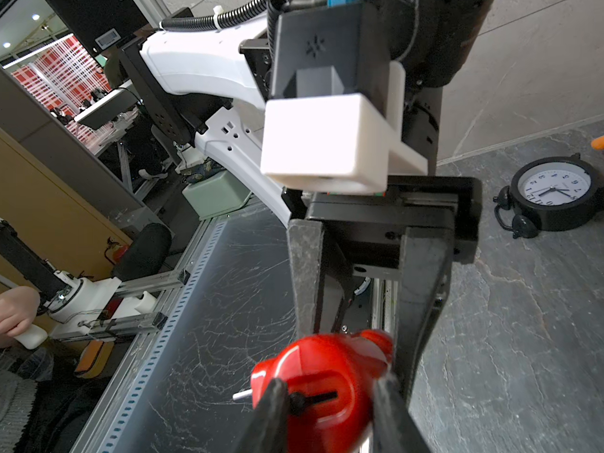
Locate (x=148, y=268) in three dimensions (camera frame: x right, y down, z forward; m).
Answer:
(-0.549, 0.137, 1.235)

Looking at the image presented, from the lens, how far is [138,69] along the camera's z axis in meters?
0.352

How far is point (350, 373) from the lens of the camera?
0.320ft

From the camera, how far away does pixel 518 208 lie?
439mm

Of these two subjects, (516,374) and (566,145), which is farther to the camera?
(566,145)

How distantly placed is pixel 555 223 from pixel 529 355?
0.576 ft

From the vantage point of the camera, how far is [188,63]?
302mm

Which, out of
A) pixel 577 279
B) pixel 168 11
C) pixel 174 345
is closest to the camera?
pixel 577 279

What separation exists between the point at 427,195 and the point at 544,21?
21.94 inches

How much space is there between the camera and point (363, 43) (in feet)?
0.274

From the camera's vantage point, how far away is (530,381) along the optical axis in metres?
0.331

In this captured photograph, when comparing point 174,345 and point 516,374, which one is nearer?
point 516,374

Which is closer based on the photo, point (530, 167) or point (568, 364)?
point (568, 364)

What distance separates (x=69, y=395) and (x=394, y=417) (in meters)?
0.925

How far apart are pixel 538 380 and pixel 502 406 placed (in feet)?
0.153

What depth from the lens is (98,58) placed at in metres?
0.700

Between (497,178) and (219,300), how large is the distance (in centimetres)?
58.6

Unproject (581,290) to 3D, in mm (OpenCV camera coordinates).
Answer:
(336, 71, 353)

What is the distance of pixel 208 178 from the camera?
92.0cm

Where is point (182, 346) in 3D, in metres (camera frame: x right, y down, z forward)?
(-0.230, 0.218, 0.668)

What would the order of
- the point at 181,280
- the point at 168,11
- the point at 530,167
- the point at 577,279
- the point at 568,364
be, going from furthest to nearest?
the point at 181,280, the point at 168,11, the point at 530,167, the point at 577,279, the point at 568,364

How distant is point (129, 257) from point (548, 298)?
1258 millimetres

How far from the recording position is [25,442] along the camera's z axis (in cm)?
71.3
